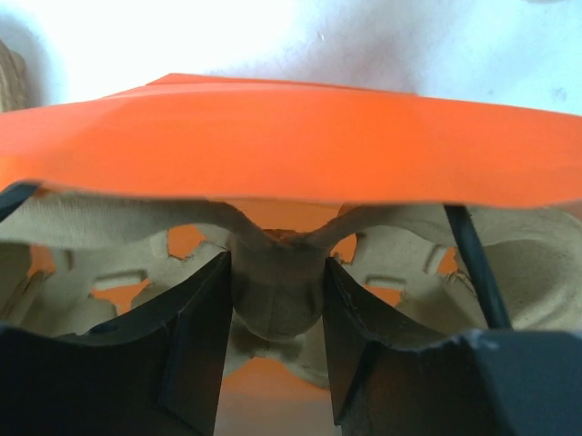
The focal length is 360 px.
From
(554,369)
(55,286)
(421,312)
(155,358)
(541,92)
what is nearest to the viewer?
(554,369)

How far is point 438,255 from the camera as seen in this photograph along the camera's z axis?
6.08 inches

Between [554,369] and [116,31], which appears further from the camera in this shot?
[116,31]

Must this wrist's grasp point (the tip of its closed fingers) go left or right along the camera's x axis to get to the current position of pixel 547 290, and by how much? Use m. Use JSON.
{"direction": "right", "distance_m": 0.093}

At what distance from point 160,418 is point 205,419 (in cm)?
3.5

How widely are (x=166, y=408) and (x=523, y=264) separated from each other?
12.3cm

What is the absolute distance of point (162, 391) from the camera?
2.71 inches

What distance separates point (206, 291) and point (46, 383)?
0.06 metres

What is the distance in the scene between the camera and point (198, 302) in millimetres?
94

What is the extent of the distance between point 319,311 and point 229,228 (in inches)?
1.86

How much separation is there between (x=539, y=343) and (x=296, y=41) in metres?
0.29

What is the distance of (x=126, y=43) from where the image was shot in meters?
0.28

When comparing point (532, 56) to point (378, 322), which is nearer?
point (378, 322)

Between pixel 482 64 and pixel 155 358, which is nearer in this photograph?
pixel 155 358

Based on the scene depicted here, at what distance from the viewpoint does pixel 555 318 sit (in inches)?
4.77

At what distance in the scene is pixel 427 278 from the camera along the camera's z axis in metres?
0.16

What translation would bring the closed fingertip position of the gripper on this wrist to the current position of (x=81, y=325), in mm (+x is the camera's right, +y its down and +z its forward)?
(-84, 27, 2)

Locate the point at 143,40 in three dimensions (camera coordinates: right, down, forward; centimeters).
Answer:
(-11.7, -14.5, 28.3)

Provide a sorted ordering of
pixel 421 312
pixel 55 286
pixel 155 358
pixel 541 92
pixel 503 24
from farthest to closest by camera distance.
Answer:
1. pixel 541 92
2. pixel 503 24
3. pixel 421 312
4. pixel 55 286
5. pixel 155 358

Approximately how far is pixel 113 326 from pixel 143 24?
28.0cm

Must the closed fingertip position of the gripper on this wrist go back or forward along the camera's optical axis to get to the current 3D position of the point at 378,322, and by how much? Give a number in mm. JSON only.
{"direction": "back", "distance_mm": 70}

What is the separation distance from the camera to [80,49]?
28.7 centimetres

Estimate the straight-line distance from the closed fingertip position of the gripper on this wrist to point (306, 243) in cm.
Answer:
3.8

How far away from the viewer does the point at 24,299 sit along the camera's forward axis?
13.2cm

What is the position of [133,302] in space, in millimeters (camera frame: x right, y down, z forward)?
(-70, 36, 159)

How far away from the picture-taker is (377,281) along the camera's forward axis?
0.17m

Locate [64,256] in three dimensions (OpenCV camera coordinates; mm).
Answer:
(-91, 14, 144)
